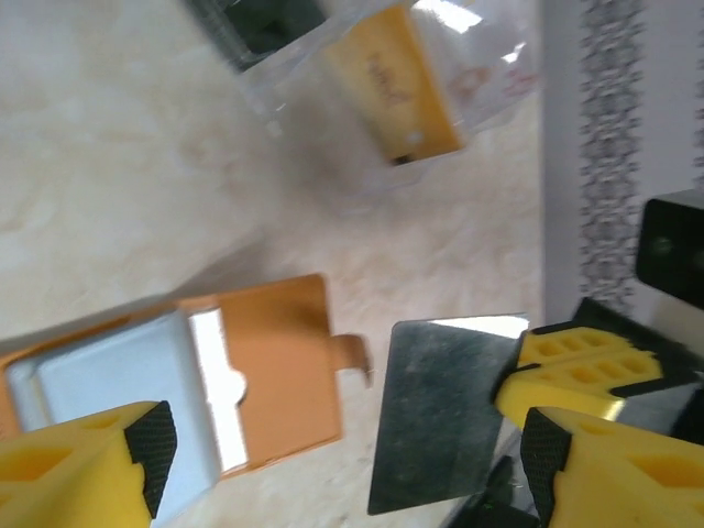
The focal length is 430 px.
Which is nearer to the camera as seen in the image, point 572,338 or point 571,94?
point 572,338

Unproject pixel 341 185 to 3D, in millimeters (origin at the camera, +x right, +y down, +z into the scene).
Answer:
(-2, -56, 297)

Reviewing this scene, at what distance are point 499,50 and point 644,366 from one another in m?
0.189

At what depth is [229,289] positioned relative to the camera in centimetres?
23.6

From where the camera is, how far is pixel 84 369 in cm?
17.1

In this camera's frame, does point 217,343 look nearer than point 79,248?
No

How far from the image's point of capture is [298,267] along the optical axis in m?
0.274

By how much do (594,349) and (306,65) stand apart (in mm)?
213

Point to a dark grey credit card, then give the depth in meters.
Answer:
(446, 411), 0.158 meters

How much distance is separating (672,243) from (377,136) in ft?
0.551

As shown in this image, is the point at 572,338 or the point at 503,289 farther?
the point at 503,289

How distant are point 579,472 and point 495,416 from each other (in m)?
0.096

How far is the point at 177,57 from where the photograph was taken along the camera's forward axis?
0.206 meters

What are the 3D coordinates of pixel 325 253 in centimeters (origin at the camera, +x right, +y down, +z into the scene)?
(-1.3, -0.9, 29.0)

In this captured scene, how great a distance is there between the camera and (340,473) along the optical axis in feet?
1.033

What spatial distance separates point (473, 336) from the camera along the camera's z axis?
0.149 m

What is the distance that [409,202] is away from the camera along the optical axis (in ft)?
1.196

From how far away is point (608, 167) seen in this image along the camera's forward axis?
0.612 meters
